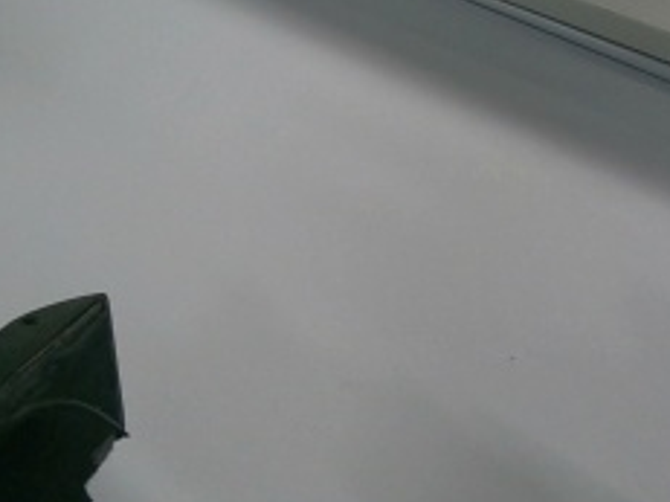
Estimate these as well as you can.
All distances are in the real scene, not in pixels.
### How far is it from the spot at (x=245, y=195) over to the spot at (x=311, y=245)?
2.8 centimeters.

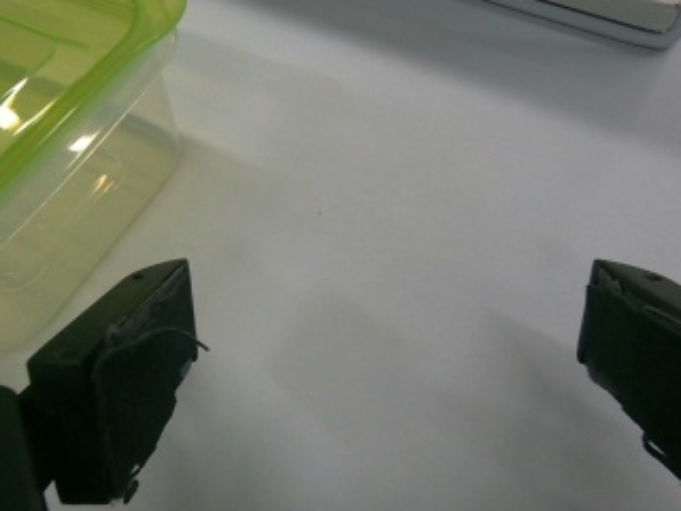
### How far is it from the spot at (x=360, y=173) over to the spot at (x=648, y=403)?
9.7 centimeters.

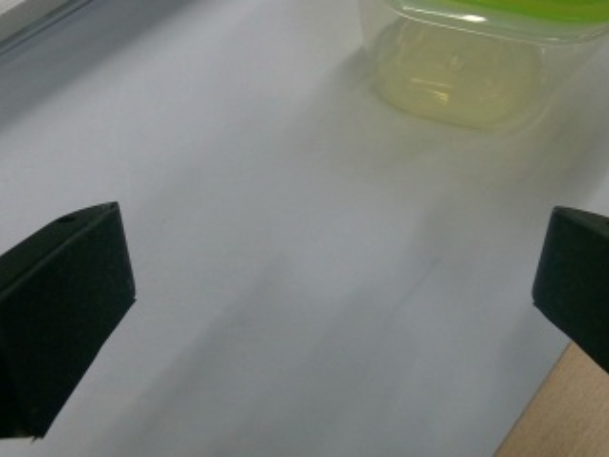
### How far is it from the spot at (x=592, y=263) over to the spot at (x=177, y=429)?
11.1 centimeters.

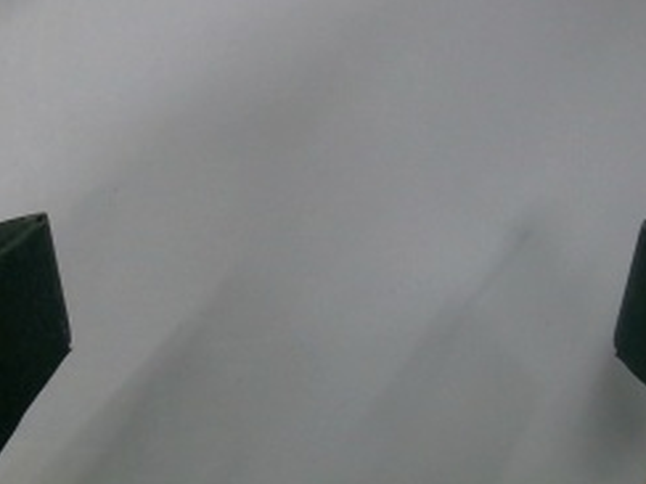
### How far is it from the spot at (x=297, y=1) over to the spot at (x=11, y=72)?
8.1 centimeters.

